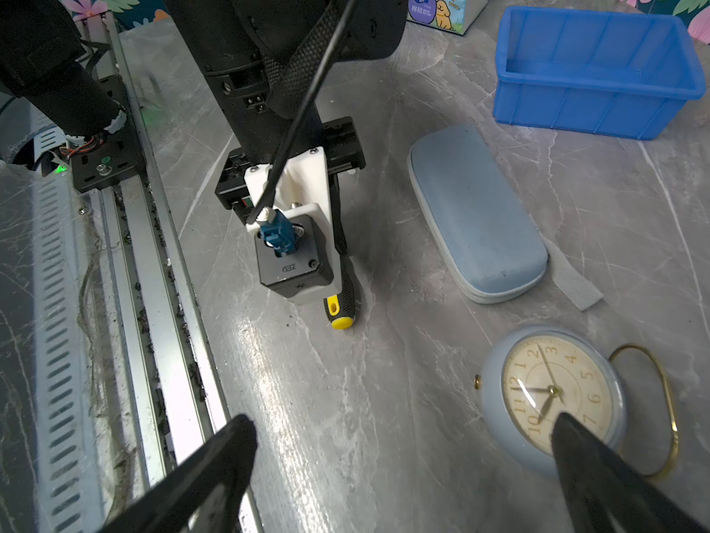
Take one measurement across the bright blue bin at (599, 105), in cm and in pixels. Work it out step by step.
Actual size: about 20.3 cm
Edges: (496, 67), (705, 81)
Size in pixels = sqrt((705 - 496)^2 + (81 - 67)^2) = 209 px
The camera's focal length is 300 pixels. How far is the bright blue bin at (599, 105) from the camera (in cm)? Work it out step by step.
Depth = focal length * actual size / size in pixels = 300 * 20.3 / 209 = 29.1 cm
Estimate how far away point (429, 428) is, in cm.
22.0
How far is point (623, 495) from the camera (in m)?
0.061
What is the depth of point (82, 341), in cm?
26.0
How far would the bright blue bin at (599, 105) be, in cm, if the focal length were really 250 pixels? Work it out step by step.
Depth = focal length * actual size / size in pixels = 250 * 20.3 / 209 = 24.3 cm
